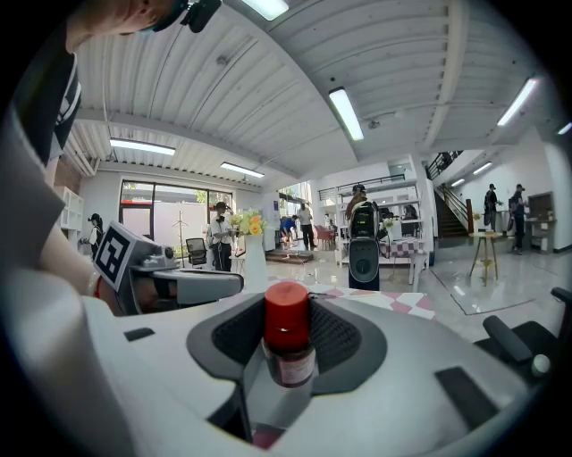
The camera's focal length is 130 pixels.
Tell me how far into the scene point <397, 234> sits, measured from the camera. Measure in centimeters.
151.2 cm from the camera.
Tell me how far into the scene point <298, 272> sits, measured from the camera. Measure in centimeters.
315.4 cm from the camera.
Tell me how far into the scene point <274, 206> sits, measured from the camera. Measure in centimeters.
574.4 cm from the camera.
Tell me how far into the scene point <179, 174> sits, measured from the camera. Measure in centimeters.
319.2 cm from the camera.
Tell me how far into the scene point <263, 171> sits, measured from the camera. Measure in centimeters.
414.1 cm from the camera.
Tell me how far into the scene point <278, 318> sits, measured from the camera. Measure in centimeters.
8.4 cm from the camera.
